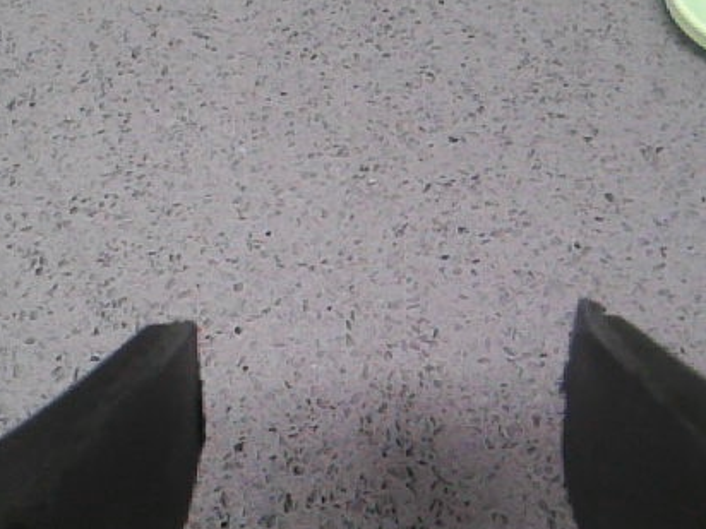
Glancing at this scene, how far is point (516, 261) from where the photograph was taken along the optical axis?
254mm

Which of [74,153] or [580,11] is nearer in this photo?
[74,153]

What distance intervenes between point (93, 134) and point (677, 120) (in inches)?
7.64

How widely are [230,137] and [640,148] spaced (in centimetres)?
13.5

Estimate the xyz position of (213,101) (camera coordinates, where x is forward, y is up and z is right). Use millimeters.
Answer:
(282, 55, -47)

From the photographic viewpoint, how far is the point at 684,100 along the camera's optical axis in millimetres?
278

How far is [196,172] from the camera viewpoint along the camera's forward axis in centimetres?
27.0

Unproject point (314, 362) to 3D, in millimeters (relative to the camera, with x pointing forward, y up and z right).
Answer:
(243, -27, -11)

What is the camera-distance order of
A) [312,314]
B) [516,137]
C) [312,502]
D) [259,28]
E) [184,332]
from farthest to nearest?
[259,28] > [516,137] > [312,314] > [312,502] > [184,332]

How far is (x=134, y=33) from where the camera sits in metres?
0.297

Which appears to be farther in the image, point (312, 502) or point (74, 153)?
point (74, 153)

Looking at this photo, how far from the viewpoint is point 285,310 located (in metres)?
0.249

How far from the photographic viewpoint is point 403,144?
0.895ft

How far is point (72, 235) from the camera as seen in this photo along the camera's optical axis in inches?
10.32

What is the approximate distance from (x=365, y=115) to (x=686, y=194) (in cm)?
10.6

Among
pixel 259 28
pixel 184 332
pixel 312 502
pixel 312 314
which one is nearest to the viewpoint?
pixel 184 332

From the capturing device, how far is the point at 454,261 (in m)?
0.255

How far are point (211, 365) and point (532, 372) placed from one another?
3.55 inches

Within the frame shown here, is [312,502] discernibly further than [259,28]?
No

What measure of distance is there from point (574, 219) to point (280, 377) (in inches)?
4.01

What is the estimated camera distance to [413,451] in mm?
231

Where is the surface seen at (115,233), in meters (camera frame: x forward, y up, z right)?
(0.262, 0.010, -0.073)

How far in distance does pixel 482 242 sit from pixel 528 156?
0.116 ft
